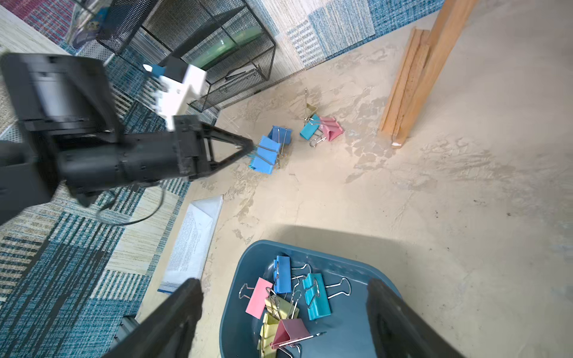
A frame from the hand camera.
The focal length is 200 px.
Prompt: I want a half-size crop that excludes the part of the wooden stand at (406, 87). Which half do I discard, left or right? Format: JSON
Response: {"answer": "right"}

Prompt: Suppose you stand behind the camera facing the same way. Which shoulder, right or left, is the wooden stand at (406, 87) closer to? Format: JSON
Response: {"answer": "right"}

